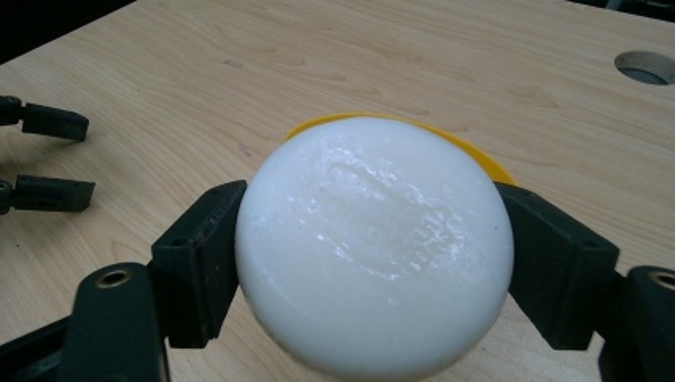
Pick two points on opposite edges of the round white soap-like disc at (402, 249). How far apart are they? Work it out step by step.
Actual span ≈ 6.1 cm
Endpoints: (236, 249), (511, 249)
Span in the image = 511 - 236 = 275 px
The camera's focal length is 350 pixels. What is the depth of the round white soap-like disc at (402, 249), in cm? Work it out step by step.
Distance from the camera = focal length · actual span / span in the image = 350 · 6.1 / 275 = 7.8 cm
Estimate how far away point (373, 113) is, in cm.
28.0
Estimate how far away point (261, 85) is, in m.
0.32
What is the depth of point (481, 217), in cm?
7.6
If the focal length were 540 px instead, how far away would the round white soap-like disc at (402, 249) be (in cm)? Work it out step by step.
Distance from the camera = focal length · actual span / span in the image = 540 · 6.1 / 275 = 12.0 cm
